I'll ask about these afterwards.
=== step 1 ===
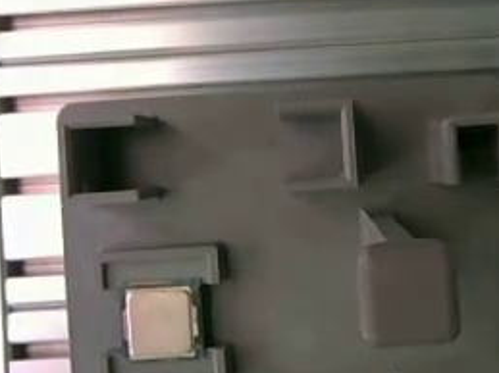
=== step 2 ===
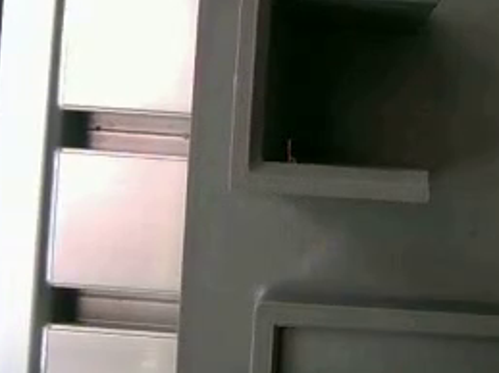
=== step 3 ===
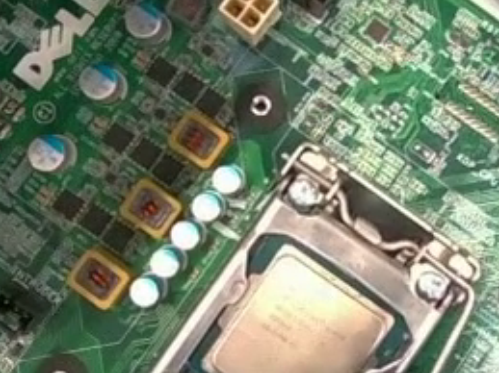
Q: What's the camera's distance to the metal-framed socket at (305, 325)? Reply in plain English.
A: Approximately 0.169 metres.
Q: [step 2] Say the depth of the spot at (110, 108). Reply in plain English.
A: Depth: 0.176 metres.
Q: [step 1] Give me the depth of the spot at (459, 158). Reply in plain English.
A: 0.347 metres from the camera.
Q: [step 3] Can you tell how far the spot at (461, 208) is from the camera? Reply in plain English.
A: Its depth is about 0.175 metres.
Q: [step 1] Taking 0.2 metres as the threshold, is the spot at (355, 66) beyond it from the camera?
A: Yes.
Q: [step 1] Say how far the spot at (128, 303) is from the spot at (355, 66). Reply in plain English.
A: approx 0.154 metres
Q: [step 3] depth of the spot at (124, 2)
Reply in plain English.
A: 0.178 metres or so.
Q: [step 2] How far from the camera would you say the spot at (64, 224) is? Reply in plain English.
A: Depth: 0.179 metres.
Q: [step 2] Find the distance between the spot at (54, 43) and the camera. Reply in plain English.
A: 0.177 metres.
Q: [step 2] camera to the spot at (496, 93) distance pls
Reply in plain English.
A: Around 0.158 metres.
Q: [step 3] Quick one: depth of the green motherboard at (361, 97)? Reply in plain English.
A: I'd estimate 0.176 metres.
